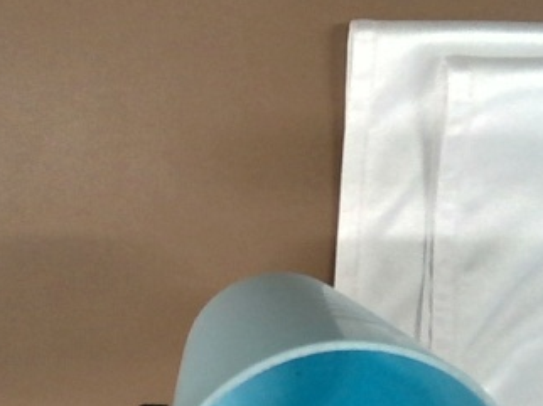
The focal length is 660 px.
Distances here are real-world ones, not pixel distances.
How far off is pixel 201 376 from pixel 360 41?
0.205 m

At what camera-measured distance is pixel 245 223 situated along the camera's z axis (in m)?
0.313

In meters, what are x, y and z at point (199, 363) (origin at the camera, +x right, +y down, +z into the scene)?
(-0.017, 0.038, 0.154)

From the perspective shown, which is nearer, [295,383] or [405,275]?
[295,383]

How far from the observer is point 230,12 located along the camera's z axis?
30.5 cm

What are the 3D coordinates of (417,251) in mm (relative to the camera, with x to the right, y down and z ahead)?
(68, 23, 317)

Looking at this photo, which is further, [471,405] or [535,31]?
[535,31]

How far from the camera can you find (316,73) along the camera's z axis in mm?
310

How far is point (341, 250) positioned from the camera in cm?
31.5

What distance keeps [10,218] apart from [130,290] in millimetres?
68

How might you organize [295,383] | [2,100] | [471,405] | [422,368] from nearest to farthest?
[471,405] → [422,368] → [295,383] → [2,100]

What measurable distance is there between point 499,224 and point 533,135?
44mm

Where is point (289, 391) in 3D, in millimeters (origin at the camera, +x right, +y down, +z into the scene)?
(6, 62, 214)

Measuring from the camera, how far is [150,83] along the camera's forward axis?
306 millimetres

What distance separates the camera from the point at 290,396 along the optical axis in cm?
21.4

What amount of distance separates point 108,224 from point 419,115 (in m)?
0.155

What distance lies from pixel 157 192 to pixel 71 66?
72 mm

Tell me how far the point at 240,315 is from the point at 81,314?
169mm

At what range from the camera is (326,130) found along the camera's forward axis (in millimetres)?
312

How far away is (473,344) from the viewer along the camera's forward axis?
1.053ft

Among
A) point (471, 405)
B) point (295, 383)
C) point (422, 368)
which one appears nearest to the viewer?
point (471, 405)

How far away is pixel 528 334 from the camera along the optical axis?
32.3 centimetres
